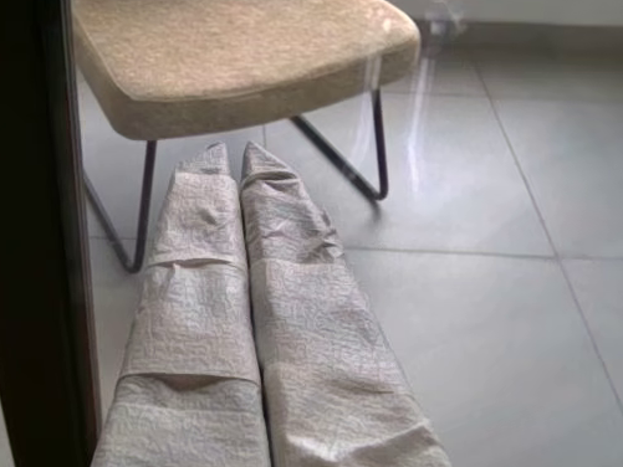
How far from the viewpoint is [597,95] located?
1.879 metres

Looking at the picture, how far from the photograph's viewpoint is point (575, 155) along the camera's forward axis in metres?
1.745

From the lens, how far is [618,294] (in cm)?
151.5

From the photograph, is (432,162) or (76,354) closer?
(76,354)

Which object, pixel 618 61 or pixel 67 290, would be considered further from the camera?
pixel 618 61

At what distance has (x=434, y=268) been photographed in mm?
1496

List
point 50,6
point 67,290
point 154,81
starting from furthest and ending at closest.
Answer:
point 154,81, point 67,290, point 50,6

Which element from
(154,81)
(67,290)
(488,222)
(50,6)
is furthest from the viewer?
(488,222)

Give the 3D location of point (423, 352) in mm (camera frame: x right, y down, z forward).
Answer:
(176, 196, 1370)

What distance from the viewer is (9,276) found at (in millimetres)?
631

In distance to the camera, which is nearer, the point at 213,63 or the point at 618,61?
the point at 213,63

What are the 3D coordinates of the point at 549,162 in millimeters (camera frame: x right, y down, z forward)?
(463, -139, 1722)

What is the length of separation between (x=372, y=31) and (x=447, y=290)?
0.460 meters

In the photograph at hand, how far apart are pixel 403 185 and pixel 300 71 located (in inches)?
16.97

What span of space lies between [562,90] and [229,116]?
948mm

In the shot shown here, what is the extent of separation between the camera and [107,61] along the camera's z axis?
122.2 centimetres

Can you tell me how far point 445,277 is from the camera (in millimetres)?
1487

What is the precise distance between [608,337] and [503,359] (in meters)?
0.192

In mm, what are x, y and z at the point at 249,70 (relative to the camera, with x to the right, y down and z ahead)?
(-95, -246, 1247)

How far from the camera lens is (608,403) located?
1359mm

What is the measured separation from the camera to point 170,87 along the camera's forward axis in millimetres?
1190

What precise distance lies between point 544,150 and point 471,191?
0.214 metres

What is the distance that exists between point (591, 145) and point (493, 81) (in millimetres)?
250
